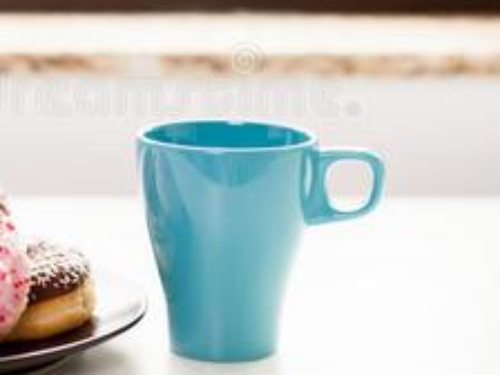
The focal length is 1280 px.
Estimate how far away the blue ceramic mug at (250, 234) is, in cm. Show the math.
Opposite edges: (141, 182), (385, 182)
Actual size ≈ 12.1 cm
Apparent size = 385 − 141 = 244 px
Depth = focal length × actual size ÷ apparent size = 1280 × 12.1 ÷ 244 = 63.5 cm
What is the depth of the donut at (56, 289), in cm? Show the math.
Opposite edges: (39, 237), (39, 340)
Actual size ≈ 5.0 cm
Apparent size = 340 − 237 = 103 px
Depth = focal length × actual size ÷ apparent size = 1280 × 5.0 ÷ 103 = 62.1 cm
